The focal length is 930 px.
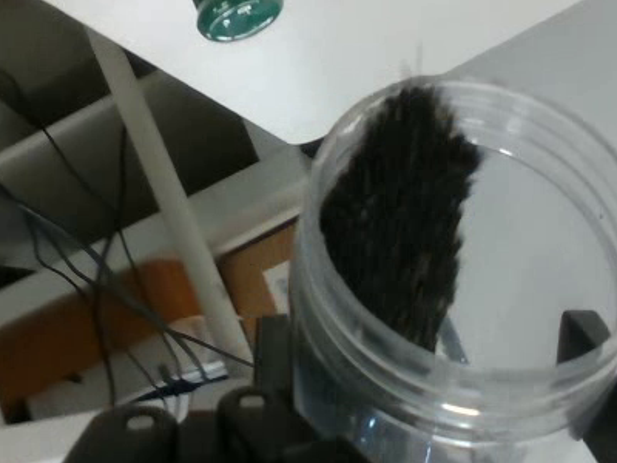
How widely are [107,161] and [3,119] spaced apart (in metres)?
0.230

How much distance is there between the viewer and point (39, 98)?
159.6 centimetres

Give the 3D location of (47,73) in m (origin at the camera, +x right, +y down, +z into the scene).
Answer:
(-0.431, -0.261, 1.538)

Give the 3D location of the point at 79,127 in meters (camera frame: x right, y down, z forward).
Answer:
(-0.331, -0.151, 1.346)

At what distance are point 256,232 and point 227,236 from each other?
54 mm

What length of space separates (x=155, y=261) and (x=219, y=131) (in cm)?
34.6

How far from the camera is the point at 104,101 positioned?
52.44 inches

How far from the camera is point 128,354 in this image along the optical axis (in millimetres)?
1287

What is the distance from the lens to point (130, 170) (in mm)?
1478

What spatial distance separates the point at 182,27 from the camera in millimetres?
568

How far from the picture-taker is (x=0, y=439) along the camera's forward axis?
2.345ft

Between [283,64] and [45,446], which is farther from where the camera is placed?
[45,446]

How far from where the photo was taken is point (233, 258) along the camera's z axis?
4.589 ft

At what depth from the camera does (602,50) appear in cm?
109.1

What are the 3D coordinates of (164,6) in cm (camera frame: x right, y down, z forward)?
(-8.3, -13.0, 53.9)

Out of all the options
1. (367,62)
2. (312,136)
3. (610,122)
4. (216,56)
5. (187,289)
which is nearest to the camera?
(216,56)

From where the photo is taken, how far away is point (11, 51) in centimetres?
144.8

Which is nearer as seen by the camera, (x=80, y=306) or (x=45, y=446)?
(x=45, y=446)

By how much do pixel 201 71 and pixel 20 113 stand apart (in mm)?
1063

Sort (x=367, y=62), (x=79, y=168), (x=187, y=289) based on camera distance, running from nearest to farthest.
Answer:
1. (x=367, y=62)
2. (x=187, y=289)
3. (x=79, y=168)

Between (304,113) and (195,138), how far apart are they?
2.536 ft

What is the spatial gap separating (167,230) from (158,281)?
2.78 inches

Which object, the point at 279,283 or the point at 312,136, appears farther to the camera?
the point at 279,283
